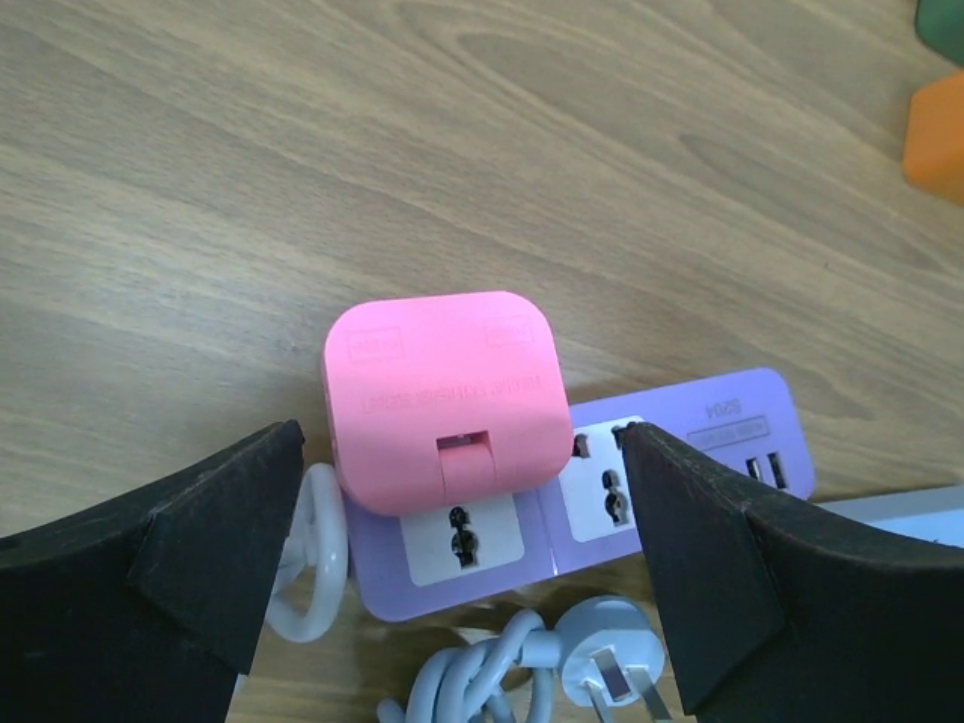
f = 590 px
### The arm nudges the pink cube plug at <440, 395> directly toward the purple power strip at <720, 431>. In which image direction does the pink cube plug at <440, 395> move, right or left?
right

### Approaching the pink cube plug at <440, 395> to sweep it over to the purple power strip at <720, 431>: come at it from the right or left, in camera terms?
left

